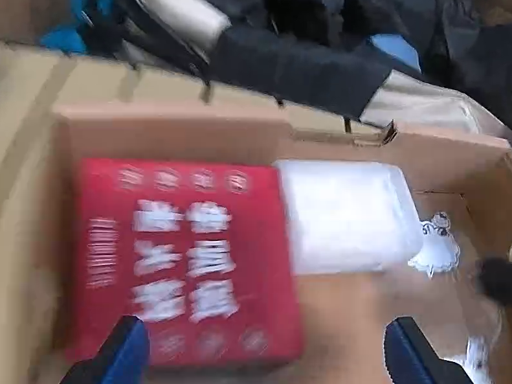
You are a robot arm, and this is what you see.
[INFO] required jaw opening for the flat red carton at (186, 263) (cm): 11
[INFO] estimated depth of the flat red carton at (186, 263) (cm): 18
